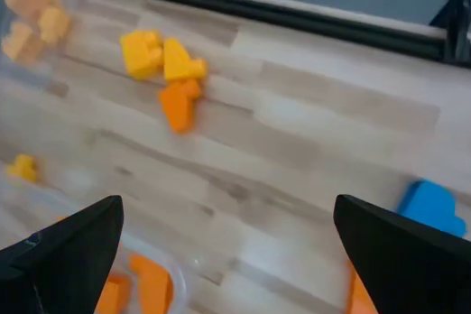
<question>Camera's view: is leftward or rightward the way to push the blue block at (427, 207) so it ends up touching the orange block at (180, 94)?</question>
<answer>leftward</answer>
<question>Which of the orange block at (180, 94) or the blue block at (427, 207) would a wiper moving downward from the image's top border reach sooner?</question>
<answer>the orange block</answer>
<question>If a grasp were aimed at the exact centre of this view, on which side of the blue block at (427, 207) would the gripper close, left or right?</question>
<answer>left</answer>
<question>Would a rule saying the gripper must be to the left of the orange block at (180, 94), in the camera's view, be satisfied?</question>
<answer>no</answer>
